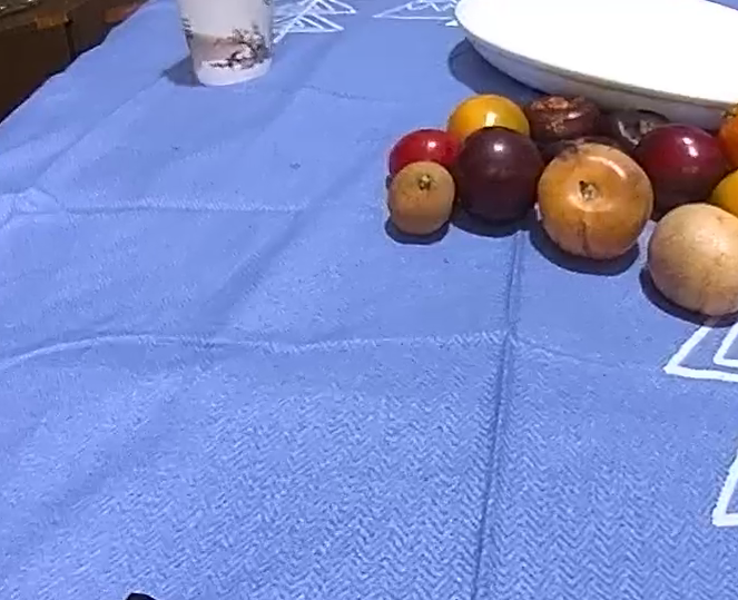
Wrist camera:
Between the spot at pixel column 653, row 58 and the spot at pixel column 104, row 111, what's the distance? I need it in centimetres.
36.5 centimetres.
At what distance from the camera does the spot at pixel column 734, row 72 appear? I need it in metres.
0.414 metres.
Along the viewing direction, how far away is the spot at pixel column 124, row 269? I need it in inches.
10.8 inches.
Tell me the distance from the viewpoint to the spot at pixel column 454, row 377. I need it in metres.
0.209 metres.
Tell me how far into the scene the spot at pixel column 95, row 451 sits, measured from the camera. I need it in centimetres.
19.9 centimetres.
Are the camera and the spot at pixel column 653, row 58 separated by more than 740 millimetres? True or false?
False.
